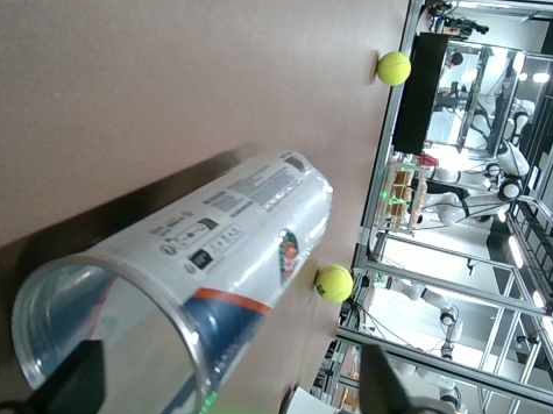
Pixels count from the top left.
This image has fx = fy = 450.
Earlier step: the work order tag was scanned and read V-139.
From the camera's point of view, which is nearer: the surface at (x=158, y=323) or the surface at (x=84, y=85)? The surface at (x=84, y=85).
How far is the surface at (x=176, y=384) from where the picture was taken? About 17.8cm from the camera.
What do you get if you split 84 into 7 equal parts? Each part is 12.
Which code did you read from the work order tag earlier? The work order tag read V-139.
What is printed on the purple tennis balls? The balls are yellow-green, not purple.
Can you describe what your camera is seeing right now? A clear-ended cylindrical container with a printed label lies on a brownish tabletop near two tennis balls, with metal frames and white robot arms in the background.
what depth is the can at (x=221, y=254) at I'd say 17.4cm.
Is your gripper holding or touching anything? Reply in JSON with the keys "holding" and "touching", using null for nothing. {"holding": null, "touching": null}
